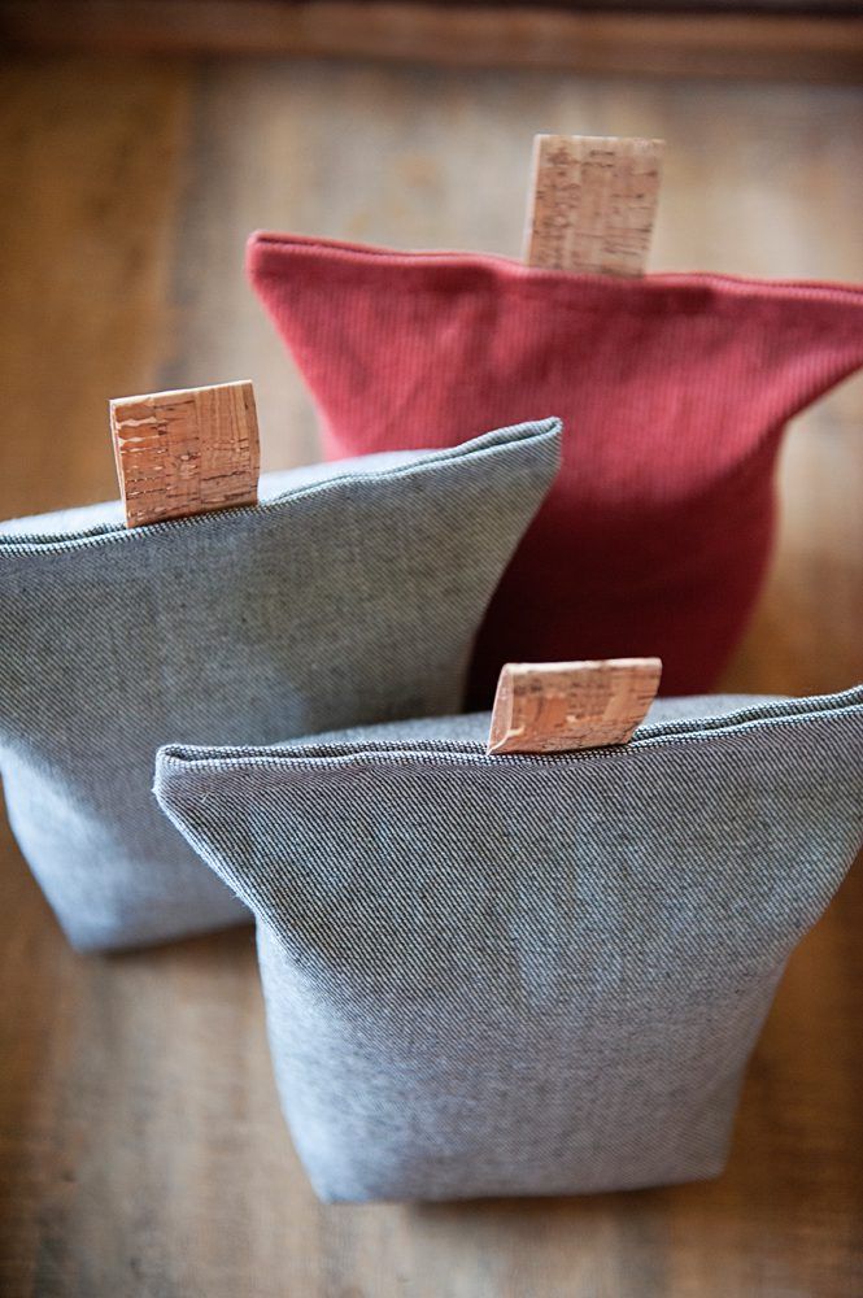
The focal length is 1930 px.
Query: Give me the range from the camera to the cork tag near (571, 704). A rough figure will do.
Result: It's roughly 30 centimeters from the lens.
